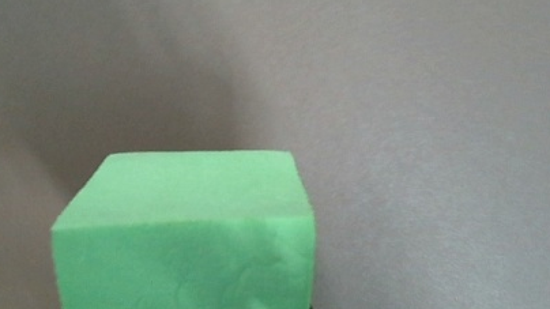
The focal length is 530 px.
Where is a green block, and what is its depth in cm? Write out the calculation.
Pixel: (185, 249)
Edge pixels: (63, 304), (311, 292)
Size in pixels = √((311 - 63)² + (304 - 292)²) = 248 px
True size ≈ 5.7 cm
Depth = focal length · true size / size in pixels = 530 · 5.7 / 248 = 12.2 cm
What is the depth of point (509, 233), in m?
0.221
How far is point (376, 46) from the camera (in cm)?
20.6
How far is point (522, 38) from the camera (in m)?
0.204
